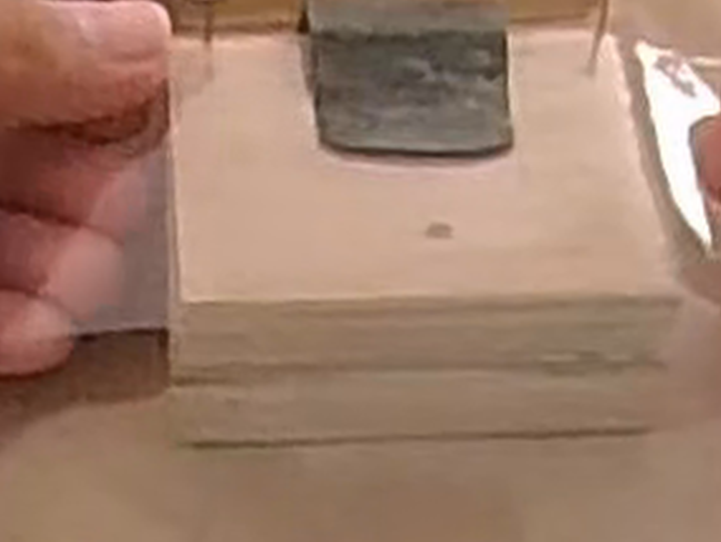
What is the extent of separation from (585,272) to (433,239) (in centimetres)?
2.4

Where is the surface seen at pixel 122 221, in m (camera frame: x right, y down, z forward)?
(-0.039, -0.008, 0.314)

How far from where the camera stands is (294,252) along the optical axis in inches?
11.40

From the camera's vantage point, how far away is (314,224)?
0.293 meters

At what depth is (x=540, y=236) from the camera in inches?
11.57

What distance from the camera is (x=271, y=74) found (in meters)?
0.316

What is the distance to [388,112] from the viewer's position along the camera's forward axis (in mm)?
311

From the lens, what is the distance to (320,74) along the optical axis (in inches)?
12.43

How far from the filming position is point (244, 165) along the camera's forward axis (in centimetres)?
30.0

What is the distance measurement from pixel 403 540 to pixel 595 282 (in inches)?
2.01

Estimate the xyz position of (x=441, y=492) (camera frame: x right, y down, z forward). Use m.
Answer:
(0.013, 0.036, 0.305)

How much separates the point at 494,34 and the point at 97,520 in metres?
0.104

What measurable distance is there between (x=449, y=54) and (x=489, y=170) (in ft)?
0.087

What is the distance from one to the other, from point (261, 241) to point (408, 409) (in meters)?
0.035

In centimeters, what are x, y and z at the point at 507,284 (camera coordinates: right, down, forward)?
(2.2, 0.2, 28.8)

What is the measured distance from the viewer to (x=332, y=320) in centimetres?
28.6

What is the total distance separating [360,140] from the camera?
1.005 ft

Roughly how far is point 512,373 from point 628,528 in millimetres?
31
